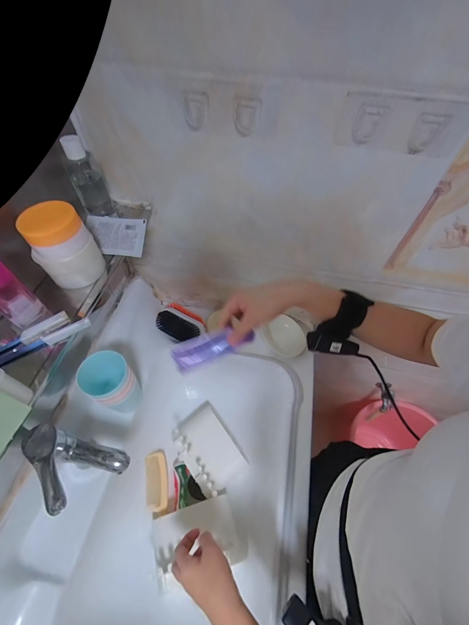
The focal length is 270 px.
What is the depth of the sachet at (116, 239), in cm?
44.0
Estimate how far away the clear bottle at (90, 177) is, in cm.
42.2
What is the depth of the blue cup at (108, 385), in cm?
52.4
